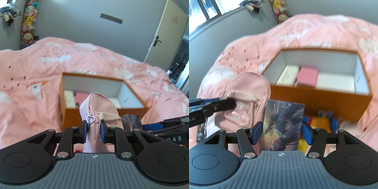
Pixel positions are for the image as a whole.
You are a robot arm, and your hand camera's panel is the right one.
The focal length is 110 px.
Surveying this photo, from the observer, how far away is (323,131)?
9.1cm

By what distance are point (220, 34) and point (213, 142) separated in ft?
5.119

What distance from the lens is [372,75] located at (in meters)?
0.320

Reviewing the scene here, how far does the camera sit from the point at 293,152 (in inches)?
2.34

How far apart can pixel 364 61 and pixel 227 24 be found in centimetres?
159.1

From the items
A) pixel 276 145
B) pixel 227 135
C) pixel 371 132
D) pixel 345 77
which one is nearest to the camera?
pixel 227 135

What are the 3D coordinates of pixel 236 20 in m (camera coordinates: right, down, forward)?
(-0.675, -1.087, 1.206)

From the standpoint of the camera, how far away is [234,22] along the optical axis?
120.0 centimetres

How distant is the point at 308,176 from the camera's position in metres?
0.038

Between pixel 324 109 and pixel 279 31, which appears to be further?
pixel 279 31

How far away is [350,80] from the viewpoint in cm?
35.5

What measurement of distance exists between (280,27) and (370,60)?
77.5 cm

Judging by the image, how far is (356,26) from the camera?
0.481 metres

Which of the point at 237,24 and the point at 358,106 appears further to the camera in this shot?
the point at 237,24

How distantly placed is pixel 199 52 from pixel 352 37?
1515mm

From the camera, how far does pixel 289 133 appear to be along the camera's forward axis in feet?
0.412

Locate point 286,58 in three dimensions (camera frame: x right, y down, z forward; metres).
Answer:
(0.014, -0.147, 0.432)
